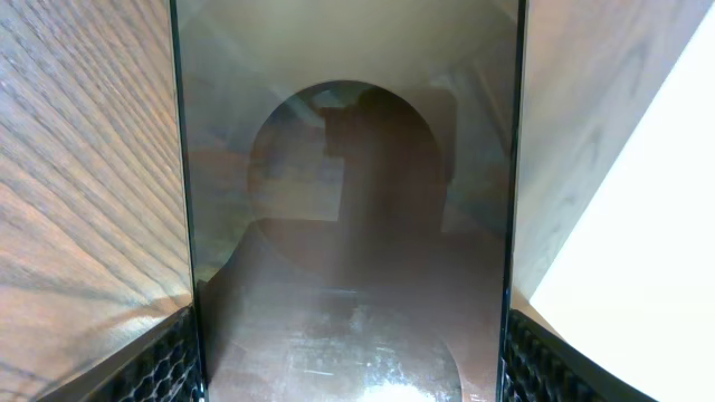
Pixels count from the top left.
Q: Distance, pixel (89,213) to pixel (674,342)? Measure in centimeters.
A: approx. 82.2cm
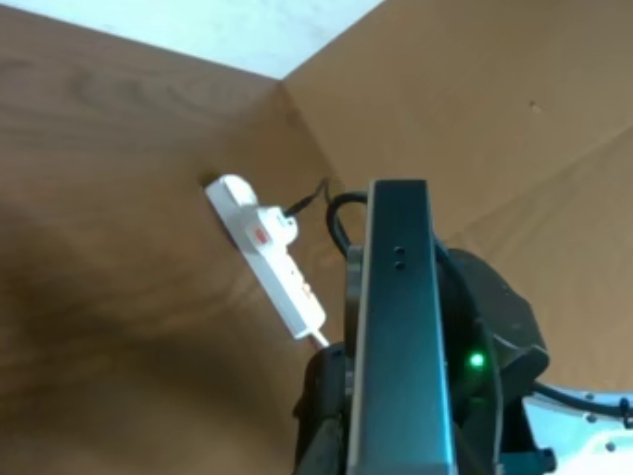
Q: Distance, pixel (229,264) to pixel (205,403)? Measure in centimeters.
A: approx. 18.9cm
